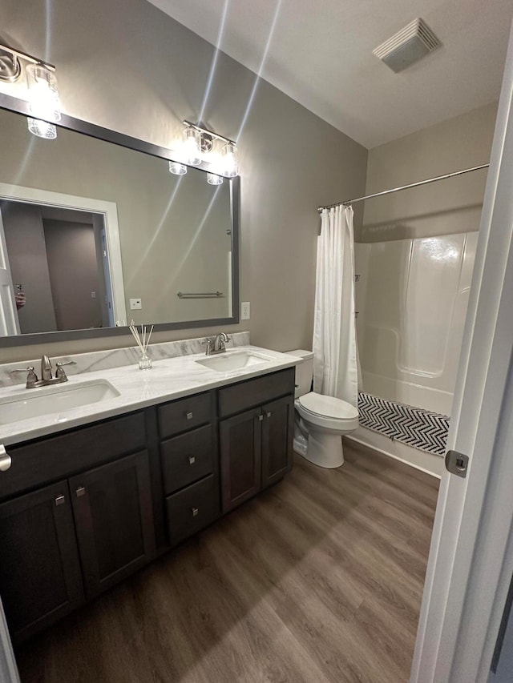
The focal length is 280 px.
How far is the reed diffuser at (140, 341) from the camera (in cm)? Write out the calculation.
Opposite edges: (141, 325), (140, 369)
Real size ≈ 24.1 cm
Size in pixels = √((141 − 140)² + (369 − 325)²) = 44 px
Distance = focal length × real size ÷ size in pixels = 280 × 24.1 ÷ 44 = 153.4 cm
